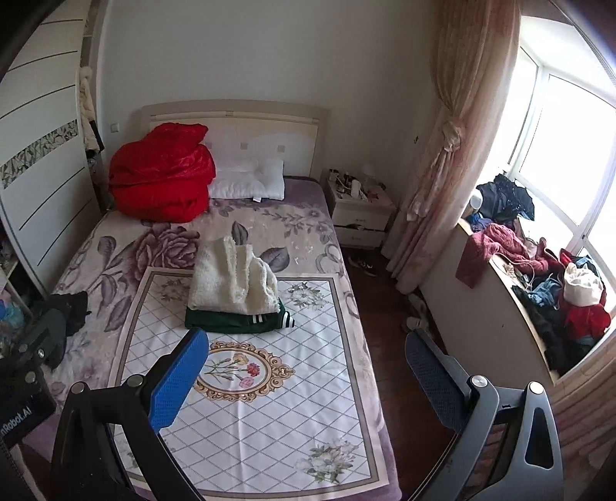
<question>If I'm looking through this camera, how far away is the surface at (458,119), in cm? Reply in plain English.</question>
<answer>From the viewpoint of this photo, the surface at (458,119) is 72.9 cm away.</answer>
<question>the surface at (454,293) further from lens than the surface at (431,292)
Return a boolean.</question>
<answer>false</answer>
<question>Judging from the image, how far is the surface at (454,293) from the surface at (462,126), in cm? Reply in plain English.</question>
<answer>The vector from the surface at (454,293) to the surface at (462,126) has a length of 88.9 cm.</answer>
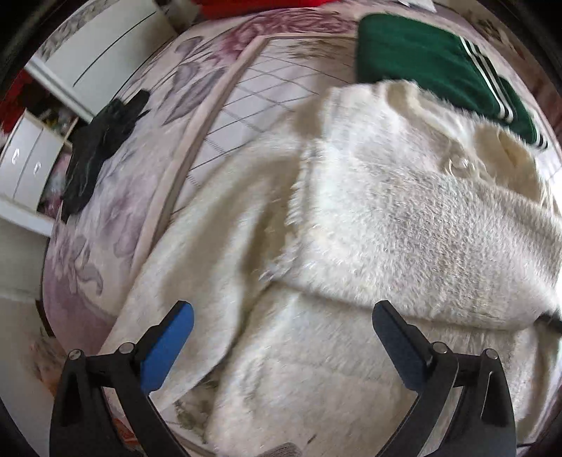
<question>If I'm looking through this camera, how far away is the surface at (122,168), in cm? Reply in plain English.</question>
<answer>From the viewpoint of this photo, the surface at (122,168) is 33.3 cm away.</answer>
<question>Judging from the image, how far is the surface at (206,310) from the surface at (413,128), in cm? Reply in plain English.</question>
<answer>The vector from the surface at (206,310) to the surface at (413,128) has a length of 31.6 cm.</answer>
